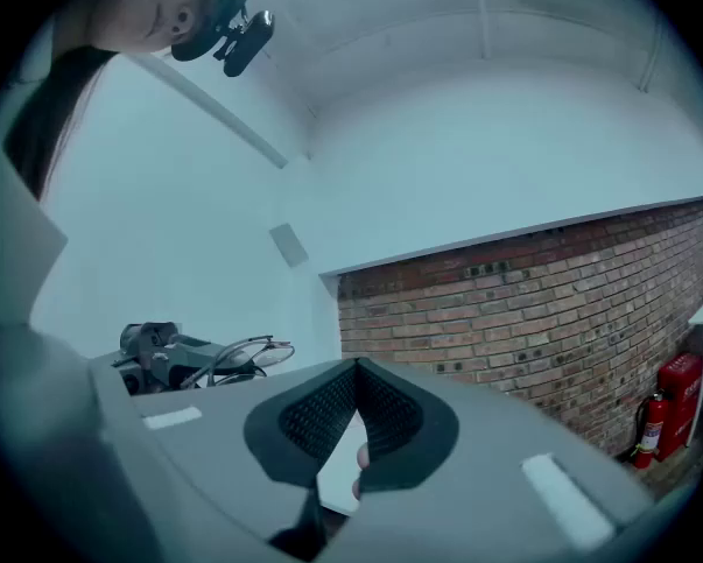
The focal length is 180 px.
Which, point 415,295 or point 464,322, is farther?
point 415,295

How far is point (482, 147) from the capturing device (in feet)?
2.007

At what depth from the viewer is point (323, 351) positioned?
84.4cm

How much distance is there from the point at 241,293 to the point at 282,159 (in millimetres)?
852

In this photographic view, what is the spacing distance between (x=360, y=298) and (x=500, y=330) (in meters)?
0.691

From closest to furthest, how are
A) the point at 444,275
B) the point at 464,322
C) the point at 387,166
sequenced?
the point at 464,322, the point at 444,275, the point at 387,166

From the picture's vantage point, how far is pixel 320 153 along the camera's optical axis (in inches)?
44.75

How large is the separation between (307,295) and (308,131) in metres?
1.386

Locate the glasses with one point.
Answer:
[252,354]

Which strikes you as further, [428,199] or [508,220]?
[428,199]

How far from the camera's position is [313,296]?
86.0 cm

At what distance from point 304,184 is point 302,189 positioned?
0.051 m

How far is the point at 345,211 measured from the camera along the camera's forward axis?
90.8 cm

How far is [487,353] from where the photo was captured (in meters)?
0.605

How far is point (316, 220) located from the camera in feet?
3.238

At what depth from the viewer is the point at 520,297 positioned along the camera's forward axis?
0.578 meters

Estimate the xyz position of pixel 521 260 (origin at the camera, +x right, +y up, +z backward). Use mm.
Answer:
(769, 87, -596)

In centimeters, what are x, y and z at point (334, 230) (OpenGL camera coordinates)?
(-9.6, 27.6, -92.2)
